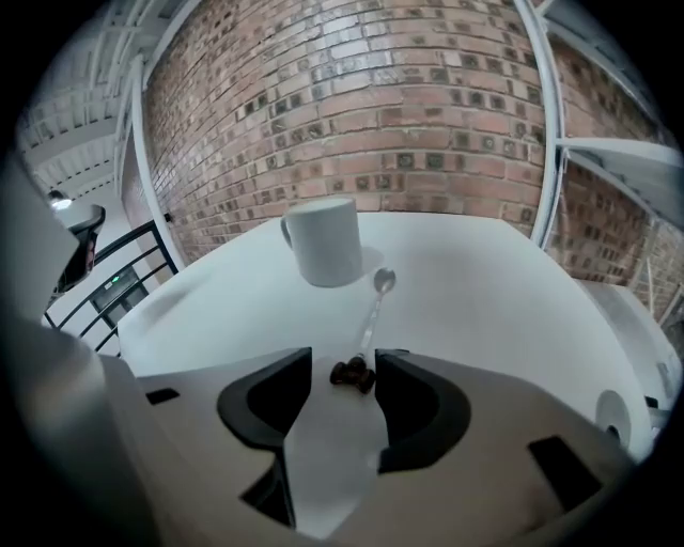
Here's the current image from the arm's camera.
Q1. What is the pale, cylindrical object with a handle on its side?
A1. A mug.

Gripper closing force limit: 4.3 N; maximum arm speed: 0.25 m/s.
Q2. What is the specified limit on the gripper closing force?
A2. 4.3 N.

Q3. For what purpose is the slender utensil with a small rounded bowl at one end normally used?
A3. Stirring or scooping food and drink.

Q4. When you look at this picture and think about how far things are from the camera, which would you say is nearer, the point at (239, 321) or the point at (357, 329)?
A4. the point at (357, 329)

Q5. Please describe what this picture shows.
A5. A wide-angle view from above a black-fingered gripper shows a white table holding a white mug and a spoon with a dark decorated end, in front of a brick wall.

